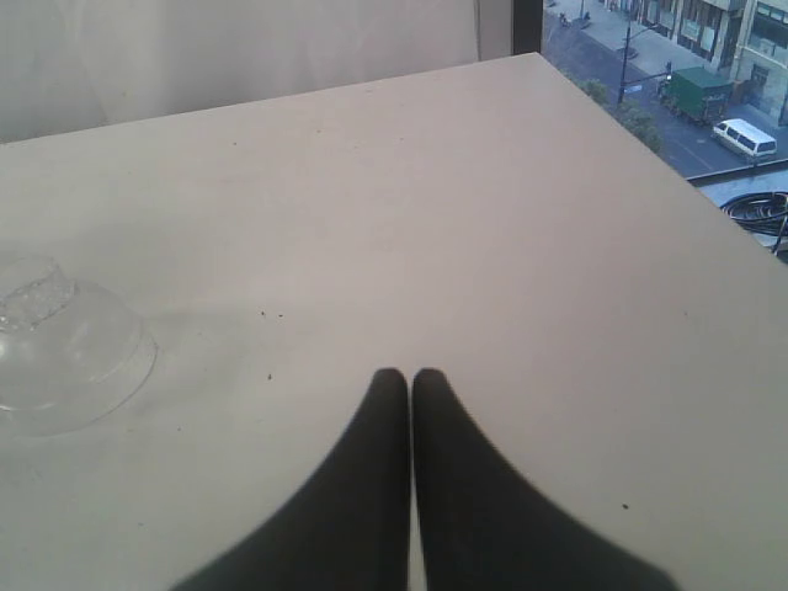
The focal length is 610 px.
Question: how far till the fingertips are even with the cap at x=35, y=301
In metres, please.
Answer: Roughly 0.217 metres.

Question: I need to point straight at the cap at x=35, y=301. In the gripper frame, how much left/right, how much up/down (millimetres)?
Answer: Shift 199 millimetres left and 63 millimetres down.

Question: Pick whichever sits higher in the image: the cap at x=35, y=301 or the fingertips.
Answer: In the image, the cap at x=35, y=301 appears higher than the fingertips.

